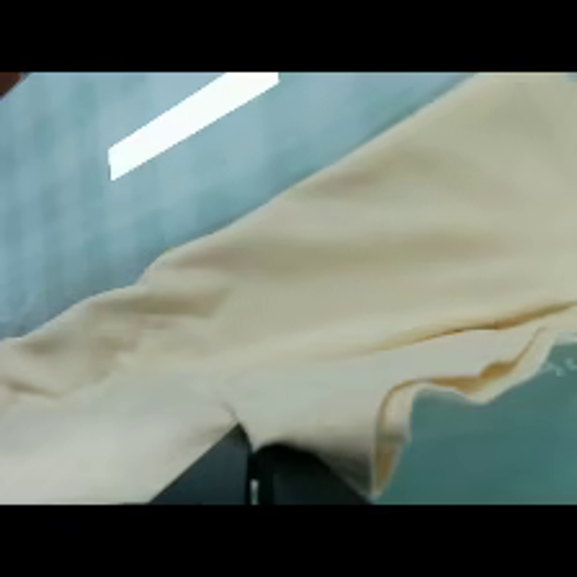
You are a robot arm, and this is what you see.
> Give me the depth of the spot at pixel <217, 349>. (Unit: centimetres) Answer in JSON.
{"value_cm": 41}
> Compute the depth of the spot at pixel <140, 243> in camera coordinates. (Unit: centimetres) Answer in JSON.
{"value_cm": 52}
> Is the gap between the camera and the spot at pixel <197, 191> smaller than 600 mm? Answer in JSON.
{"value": true}
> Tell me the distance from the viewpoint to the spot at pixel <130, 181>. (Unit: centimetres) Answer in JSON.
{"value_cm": 53}
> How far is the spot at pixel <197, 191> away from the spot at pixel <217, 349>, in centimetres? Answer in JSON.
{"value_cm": 14}
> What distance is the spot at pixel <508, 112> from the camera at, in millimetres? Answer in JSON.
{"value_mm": 320}
